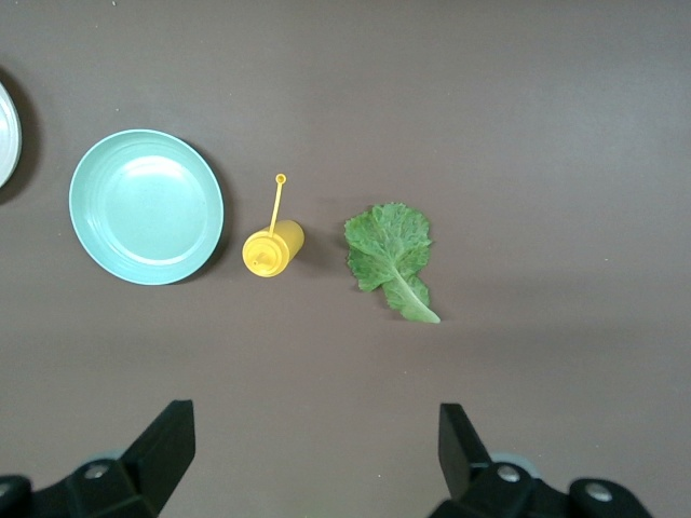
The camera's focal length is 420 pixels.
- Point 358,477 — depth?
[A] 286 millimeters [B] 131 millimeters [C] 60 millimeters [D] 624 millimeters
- D
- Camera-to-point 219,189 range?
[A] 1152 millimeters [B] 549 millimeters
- B
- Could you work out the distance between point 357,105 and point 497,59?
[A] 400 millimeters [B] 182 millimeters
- B
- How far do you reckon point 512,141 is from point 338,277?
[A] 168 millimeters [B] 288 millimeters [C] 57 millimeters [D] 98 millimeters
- B
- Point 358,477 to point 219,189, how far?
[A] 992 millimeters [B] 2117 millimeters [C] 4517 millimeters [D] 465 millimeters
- D
